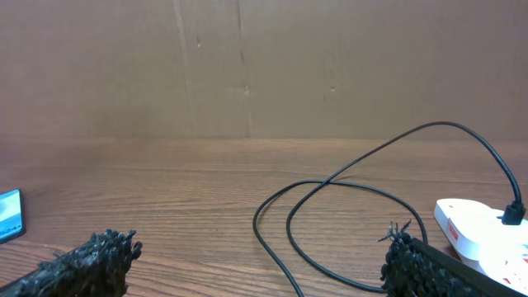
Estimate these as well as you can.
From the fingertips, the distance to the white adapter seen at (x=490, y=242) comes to 11.1 in.
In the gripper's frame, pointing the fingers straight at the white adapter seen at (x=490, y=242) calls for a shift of 8.7 in to the right and 4.7 in down.
